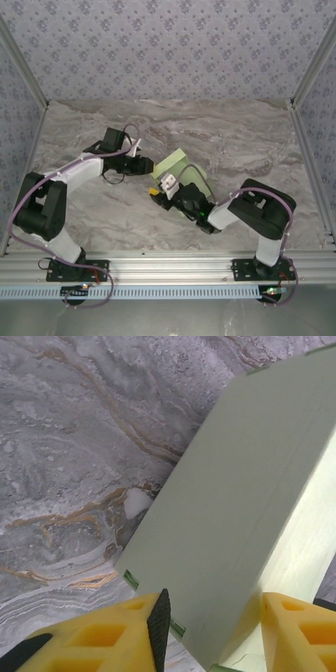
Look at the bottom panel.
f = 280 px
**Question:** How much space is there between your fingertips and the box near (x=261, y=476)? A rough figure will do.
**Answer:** 2 inches

